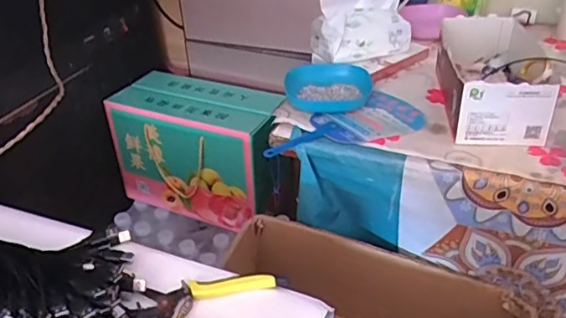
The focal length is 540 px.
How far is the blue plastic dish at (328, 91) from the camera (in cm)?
86.1
